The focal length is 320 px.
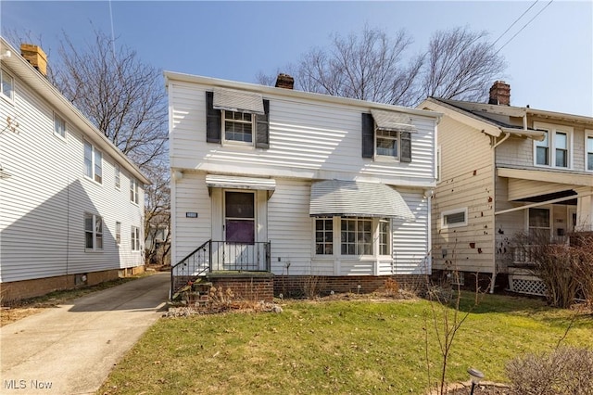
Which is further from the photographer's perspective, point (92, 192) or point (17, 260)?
point (92, 192)

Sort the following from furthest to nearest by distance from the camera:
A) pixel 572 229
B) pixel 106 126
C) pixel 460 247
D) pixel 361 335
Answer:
pixel 106 126 → pixel 460 247 → pixel 572 229 → pixel 361 335

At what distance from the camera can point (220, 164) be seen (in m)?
8.97

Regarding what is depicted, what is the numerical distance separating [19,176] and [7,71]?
2.84 metres

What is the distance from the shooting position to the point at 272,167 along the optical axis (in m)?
9.41

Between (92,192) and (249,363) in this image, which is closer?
(249,363)

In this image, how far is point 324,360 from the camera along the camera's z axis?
4.82 m

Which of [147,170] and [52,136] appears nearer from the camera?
[52,136]

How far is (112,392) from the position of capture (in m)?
3.77

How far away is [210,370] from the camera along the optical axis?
4379 millimetres

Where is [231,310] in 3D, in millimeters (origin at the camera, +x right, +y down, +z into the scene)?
(-1532, 2641, 7398)

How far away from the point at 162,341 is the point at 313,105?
7581 mm

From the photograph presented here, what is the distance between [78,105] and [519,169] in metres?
25.1

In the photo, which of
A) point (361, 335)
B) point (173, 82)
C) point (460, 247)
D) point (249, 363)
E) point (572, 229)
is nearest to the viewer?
point (249, 363)

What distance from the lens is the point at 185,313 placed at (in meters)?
7.00

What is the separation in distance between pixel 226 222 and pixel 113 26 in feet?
57.4

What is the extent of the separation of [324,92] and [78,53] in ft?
56.1

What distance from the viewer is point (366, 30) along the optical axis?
24266 mm

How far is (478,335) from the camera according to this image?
20.7ft

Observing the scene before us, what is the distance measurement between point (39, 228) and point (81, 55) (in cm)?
1638

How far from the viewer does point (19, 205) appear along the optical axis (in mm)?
9039

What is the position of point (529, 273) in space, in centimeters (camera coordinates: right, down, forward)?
(778, 255, 1053)

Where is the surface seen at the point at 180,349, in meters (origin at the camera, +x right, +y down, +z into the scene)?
(-1.89, 2.46, 5.12)
